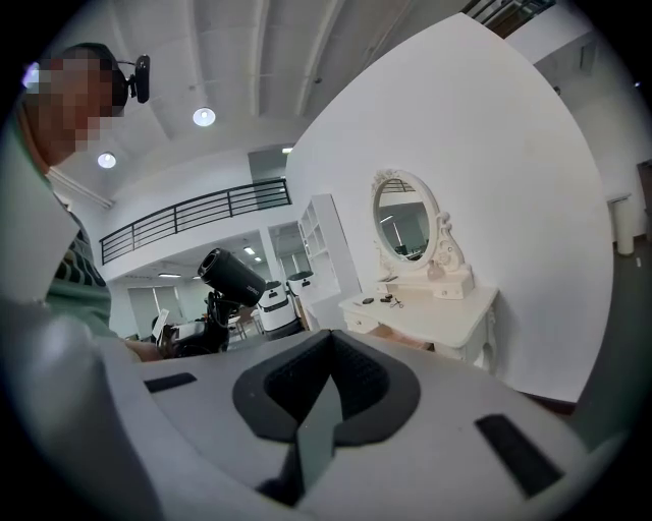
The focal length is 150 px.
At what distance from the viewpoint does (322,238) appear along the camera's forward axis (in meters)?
1.844

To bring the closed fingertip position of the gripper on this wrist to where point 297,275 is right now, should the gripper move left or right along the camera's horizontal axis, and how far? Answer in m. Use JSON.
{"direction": "left", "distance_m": 0.616}

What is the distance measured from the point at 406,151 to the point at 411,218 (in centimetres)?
42.0

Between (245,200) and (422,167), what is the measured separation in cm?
411.6

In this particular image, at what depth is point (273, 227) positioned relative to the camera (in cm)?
375.6

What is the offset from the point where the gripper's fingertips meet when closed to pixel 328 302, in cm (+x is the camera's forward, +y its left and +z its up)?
(154.4, -0.6, -45.1)

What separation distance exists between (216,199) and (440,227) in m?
4.661

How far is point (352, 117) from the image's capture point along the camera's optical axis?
1.041 metres

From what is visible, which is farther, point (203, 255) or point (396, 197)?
point (203, 255)

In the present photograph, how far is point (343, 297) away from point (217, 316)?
1.576m

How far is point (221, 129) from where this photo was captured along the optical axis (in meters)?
3.524

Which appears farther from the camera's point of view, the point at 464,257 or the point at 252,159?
the point at 252,159

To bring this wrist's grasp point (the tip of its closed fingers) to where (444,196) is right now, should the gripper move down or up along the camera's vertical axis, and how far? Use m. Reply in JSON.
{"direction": "up", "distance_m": 0.368}

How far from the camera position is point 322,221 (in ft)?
5.752

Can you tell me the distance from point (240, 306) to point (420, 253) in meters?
1.007

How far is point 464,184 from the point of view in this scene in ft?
1.821

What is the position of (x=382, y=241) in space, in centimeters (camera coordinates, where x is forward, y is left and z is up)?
(117.7, -42.5, 12.0)

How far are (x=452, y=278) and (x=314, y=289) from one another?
7.069 ft

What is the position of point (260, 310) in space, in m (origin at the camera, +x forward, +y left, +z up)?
(2.710, 1.300, -1.030)

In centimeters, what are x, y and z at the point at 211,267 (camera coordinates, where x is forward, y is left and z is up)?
(21.2, 18.7, -1.6)

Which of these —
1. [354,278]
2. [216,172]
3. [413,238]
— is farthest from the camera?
[216,172]

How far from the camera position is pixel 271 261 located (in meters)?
3.550

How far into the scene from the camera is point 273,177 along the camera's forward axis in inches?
168.67

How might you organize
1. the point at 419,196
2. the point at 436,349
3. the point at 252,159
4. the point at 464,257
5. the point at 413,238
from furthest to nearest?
the point at 252,159
the point at 413,238
the point at 419,196
the point at 464,257
the point at 436,349

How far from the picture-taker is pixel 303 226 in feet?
7.775

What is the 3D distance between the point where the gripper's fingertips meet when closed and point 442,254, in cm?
89.4

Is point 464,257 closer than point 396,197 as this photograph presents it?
Yes
